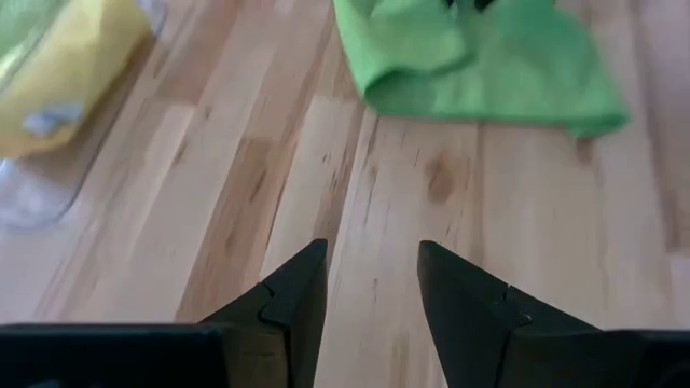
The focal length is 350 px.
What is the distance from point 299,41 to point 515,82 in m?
0.187

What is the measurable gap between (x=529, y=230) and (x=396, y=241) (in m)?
0.093

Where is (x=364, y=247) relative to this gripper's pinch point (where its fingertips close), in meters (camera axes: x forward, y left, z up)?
(0.125, -0.001, -0.014)

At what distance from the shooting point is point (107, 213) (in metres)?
0.241

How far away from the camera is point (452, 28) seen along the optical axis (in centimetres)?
30.8

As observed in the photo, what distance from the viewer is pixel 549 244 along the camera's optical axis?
0.773ft

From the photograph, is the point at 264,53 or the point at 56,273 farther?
the point at 264,53

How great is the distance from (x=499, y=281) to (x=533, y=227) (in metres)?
0.187

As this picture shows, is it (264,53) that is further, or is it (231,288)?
(264,53)

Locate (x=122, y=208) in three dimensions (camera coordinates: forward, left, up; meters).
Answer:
(0.243, 0.158, -0.008)

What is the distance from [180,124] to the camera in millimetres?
269

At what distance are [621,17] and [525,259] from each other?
261mm

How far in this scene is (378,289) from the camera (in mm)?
224

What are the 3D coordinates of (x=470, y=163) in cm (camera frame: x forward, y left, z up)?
(25.9, -9.1, 2.5)

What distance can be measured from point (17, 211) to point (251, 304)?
27.6 centimetres

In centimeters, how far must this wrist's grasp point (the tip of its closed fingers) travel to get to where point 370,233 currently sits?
12.8

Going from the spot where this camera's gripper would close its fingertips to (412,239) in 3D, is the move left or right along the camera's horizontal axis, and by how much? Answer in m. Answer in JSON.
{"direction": "right", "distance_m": 0.033}

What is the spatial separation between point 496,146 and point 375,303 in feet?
0.491

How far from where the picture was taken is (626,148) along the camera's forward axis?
26.5 centimetres

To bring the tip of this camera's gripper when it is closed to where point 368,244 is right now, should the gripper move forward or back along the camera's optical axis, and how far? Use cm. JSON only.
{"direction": "forward", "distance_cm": 12.5}

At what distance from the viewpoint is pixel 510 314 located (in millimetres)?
64

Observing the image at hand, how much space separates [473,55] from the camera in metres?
0.297

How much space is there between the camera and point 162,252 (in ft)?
0.759

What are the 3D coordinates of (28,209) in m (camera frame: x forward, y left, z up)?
(0.242, 0.223, -0.009)
